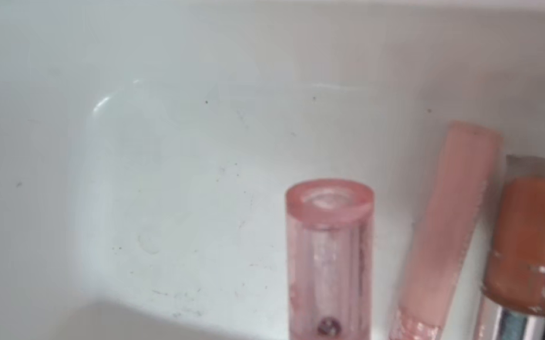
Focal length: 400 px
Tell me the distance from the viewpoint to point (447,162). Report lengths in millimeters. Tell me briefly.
Somewhere near 121 mm.

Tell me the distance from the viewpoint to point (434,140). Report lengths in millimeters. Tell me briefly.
Somewhere near 132 mm.

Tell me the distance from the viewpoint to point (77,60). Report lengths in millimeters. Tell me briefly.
Somewhere near 150 mm.

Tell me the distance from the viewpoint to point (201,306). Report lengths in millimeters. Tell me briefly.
Somewhere near 172 mm.

